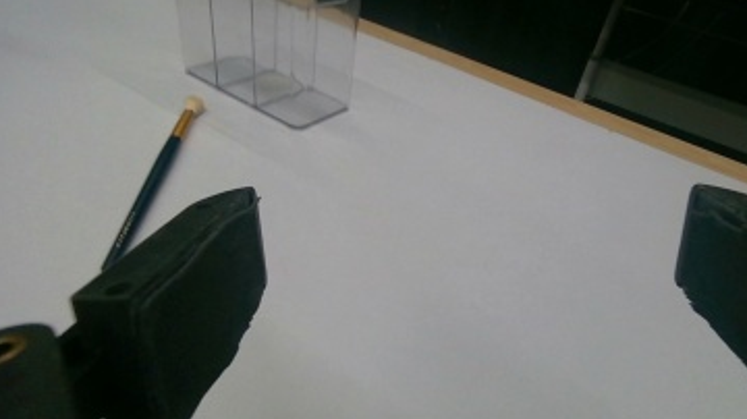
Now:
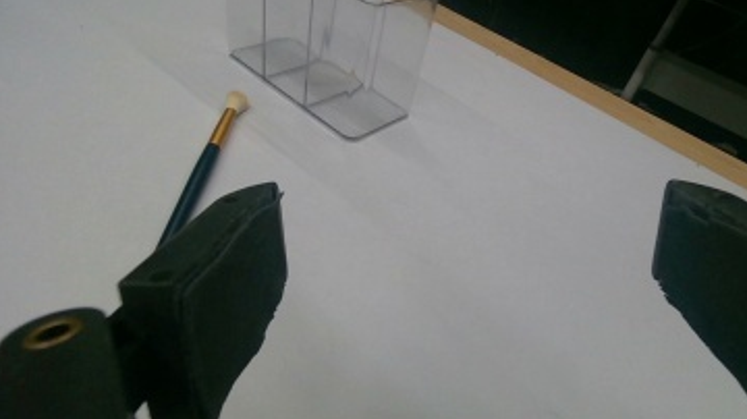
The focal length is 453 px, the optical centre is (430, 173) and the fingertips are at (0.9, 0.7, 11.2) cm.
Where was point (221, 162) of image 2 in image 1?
[182, 151]
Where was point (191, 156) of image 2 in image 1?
[154, 150]
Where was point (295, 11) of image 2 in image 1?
[240, 30]
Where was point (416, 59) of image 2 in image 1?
[349, 58]
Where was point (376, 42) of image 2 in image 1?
[310, 41]
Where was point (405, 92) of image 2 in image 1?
[343, 88]
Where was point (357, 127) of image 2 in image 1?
[302, 118]
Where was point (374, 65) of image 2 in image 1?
[313, 66]
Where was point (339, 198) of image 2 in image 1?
[288, 172]
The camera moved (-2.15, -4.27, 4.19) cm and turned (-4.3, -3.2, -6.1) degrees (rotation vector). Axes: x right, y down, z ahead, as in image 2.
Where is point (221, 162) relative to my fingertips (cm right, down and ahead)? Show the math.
Match in image 1: (182, 151)
Lens distortion: small
Corrected for the turn = (182, 151) rotated by (4.3, 3.2, 6.1) degrees = (217, 93)
Disparity in y = 93 − 162 = -69 px
Pixels from centre = 93 − 173 = -80 px
Depth = (focal length × move down − pixels from centre × move ahead) / disparity = (453 × (-4.27) − (-80) × 4.19) / (-69) = (-1934.31 − (-335.2)) / (-69) = -1599.11 / (-69) = 23.2 cm
Right of the camera = (x − centre x) × depth / focal length = (221 − 430) × 23.2 / 453 = -10.7 cm
Down from the camera = (y − centre y) × depth / focal length = (162 − 173) × 23.2 / 453 = -0.6 cm
Offset = (right, down, depth) − fingertips = (-10.7, -0.6, 23.2) − (0.9, 0.7, 11.2) = (-11.6, -1.3, 12.0) cm
Between the fingers? no
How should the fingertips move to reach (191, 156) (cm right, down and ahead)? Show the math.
Match in image 1: (154, 150)
Lens distortion: small
Corrected for the turn = (154, 150) rotated by (4.3, 3.2, 6.1) degrees = (191, 90)
Disparity in y = 90 − 156 = -66 px
Pixels from centre = 90 − 173 = -83 px
Depth = (focal length × move down − pixels from centre × move ahead) / disparity = (453 × (-4.27) − (-83) × 4.19) / (-66) = (-1934.31 − (-347.77)) / (-66) = -1586.54 / (-66) = 24.0 cm
Right of the camera = (x − centre x) × depth / focal length = (191 − 430) × 24.0 / 453 = -12.7 cm
Down from the camera = (y − centre y) × depth / focal length = (156 − 173) × 24.0 / 453 = -0.9 cm
Offset = (right, down, depth) − fingertips = (-12.7, -0.9, 24.0) − (0.9, 0.7, 11.2) = (-13.6, -1.6, 12.8) cm
Between the fingers? no
